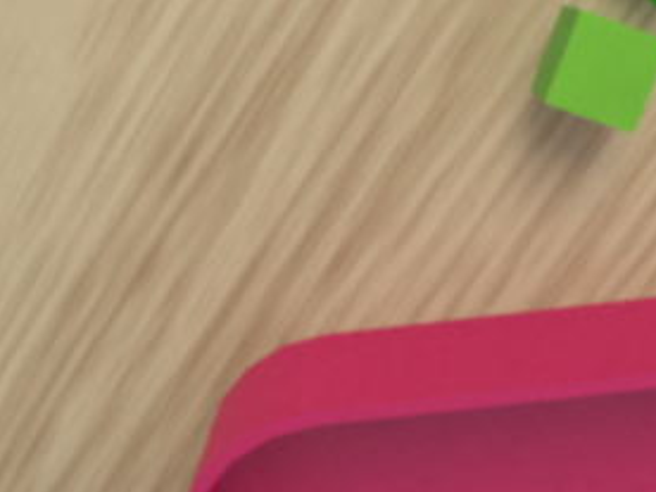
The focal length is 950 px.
1. Okay, the cube located at x=600, y=67 versus point x=62, y=336: which one's closer to the camera?
The cube located at x=600, y=67
2. I want to know how far point x=269, y=462 is from the cube located at x=600, y=67. Answer in centimeters.
13.4 centimetres
3. What is the distance between the camera and point x=269, y=462 (centimeters)?
25.7 centimetres
4. How much distance lies between point x=117, y=8 and point x=459, y=338, point to point (centimeters)?
11.5 centimetres
5. Point x=117, y=8 closer than 9 centimetres to the lens?
No
6. Point x=507, y=488 is how far from the camera (centimeters)?
25.6 centimetres
7. Is point x=459, y=338 out past 55 centimetres from the camera?
No
